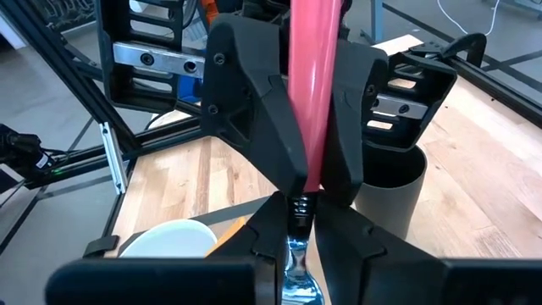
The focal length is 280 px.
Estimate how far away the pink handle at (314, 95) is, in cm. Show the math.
True size ≈ 1.4 cm
Edges: (289, 94), (330, 96)
Size in pixels = √((330 - 289)² + (96 - 94)²) = 41 px
Depth = focal length · true size / size in pixels = 280 · 1.4 / 41 = 9.6 cm
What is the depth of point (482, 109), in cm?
47.4
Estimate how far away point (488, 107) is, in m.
0.473
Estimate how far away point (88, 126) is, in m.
2.610
